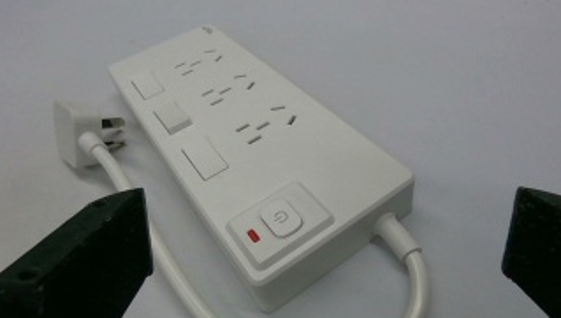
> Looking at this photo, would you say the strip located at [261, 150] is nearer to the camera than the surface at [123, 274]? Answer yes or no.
no
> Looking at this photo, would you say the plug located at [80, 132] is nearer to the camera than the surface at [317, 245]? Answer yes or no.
no
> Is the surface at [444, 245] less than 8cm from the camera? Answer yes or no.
no
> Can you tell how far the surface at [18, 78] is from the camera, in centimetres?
The distance from the camera to the surface at [18, 78] is 33.9cm.
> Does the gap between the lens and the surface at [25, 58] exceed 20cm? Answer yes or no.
yes
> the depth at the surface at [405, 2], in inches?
The distance between the lens and the surface at [405, 2] is 13.0in.
